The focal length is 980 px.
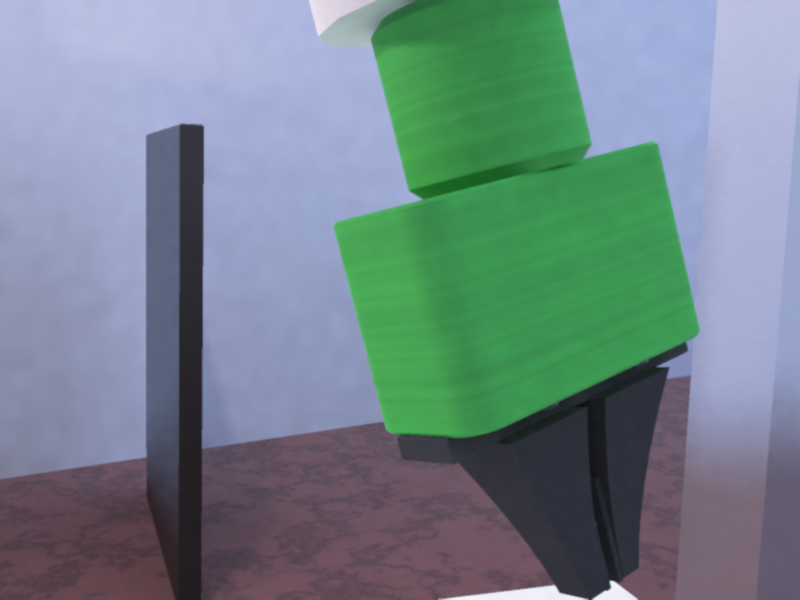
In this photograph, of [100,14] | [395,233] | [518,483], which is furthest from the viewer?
[100,14]

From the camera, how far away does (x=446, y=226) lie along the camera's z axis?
0.678 ft

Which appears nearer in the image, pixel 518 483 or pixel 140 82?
pixel 518 483

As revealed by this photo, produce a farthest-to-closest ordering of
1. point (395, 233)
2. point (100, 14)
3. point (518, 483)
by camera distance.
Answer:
point (100, 14) → point (518, 483) → point (395, 233)

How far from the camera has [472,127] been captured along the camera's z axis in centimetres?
22.0

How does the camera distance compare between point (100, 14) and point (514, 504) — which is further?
point (100, 14)

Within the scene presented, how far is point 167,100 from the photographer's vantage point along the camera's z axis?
10.152 ft

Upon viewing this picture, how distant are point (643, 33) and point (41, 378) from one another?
2.95 m

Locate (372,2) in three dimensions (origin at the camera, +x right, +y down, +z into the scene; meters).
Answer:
(-0.006, -0.065, 0.213)

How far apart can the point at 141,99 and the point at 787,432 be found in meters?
2.36

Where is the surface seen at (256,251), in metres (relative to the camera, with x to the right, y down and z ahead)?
(-0.492, -0.166, 3.346)

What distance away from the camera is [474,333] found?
0.685 feet

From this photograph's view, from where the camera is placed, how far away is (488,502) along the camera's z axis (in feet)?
9.39

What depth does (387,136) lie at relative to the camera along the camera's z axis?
3.61 meters

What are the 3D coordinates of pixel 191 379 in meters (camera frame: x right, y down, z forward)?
(-0.434, 0.165, 2.031)

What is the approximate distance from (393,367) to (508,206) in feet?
0.15

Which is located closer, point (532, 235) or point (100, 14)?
point (532, 235)

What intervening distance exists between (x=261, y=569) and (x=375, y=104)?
6.062 ft

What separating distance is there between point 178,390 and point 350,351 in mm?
1619

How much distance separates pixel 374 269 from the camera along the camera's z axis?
0.721ft

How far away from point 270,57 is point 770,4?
7.545 feet

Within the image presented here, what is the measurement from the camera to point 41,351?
295.7 centimetres

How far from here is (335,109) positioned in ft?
11.36
